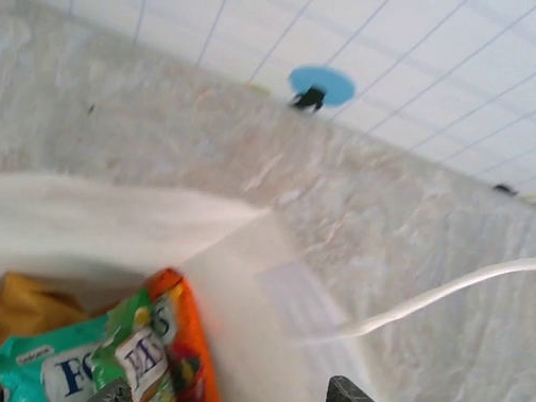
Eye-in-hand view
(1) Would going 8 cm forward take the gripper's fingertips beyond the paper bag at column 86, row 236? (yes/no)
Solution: No.
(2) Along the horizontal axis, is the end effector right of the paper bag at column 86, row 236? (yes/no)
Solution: Yes.
